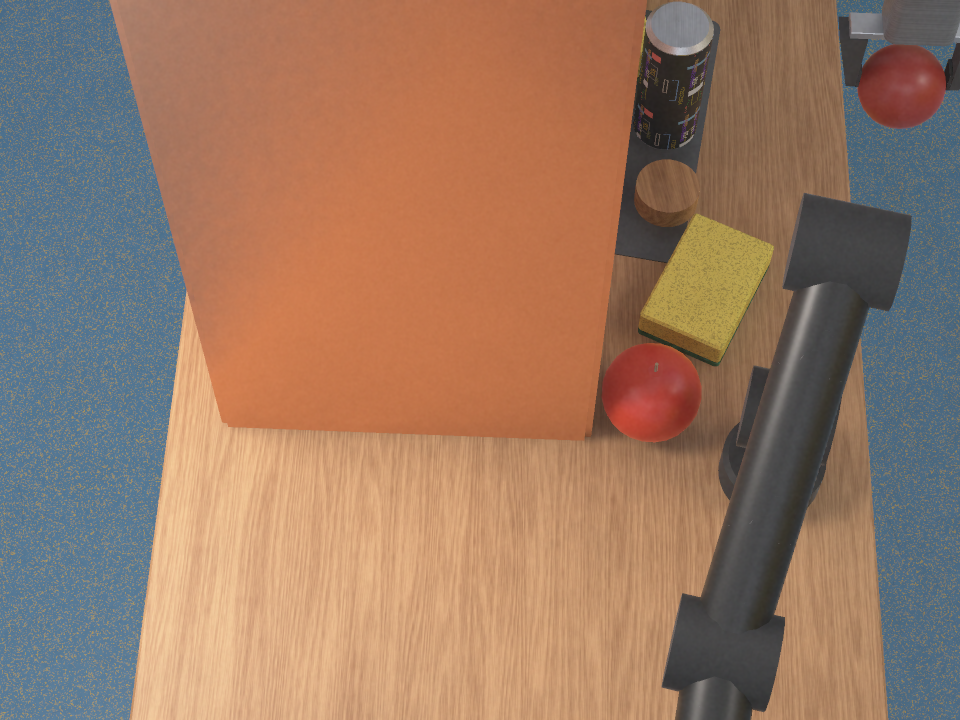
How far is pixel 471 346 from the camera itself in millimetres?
1270

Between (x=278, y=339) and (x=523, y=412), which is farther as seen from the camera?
(x=523, y=412)

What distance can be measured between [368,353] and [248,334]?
0.085 metres

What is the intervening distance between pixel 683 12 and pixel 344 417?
411mm

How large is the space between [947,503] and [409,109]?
1.270 metres

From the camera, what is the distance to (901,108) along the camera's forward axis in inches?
48.85

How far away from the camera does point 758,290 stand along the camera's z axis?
1.459 metres

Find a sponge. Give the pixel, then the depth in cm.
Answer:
(705, 289), 142.4 cm

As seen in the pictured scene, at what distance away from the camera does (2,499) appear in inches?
83.28

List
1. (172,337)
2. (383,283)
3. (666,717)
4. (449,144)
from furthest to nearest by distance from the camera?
(172,337) > (666,717) > (383,283) > (449,144)

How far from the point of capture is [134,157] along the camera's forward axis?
2347 mm

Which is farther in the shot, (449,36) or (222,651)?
(222,651)

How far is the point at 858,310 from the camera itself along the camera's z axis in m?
1.066

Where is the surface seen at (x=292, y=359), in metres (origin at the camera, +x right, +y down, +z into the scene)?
(-0.133, 0.000, 1.297)

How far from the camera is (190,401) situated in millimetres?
1409

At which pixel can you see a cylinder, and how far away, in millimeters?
(666, 193), 1475 millimeters

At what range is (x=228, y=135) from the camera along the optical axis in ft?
3.481

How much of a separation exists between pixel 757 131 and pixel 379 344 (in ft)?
1.440

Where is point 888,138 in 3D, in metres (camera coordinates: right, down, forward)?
(0.529, -0.287, 2.366)
